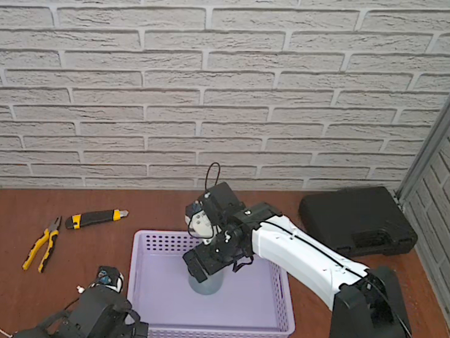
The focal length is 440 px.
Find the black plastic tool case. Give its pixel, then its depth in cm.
(366, 221), 110.0 cm
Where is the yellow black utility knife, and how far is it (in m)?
(72, 222), 1.139 m
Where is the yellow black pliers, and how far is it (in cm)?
(49, 236), 110.6 cm
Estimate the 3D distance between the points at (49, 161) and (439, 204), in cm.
101.3
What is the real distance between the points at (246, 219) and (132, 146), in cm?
54.5
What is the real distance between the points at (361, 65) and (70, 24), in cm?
63.3
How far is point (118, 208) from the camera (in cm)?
118.0
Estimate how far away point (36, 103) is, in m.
1.059
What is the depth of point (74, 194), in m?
1.222
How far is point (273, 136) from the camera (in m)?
1.131
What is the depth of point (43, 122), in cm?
109.7
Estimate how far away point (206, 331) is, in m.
0.894
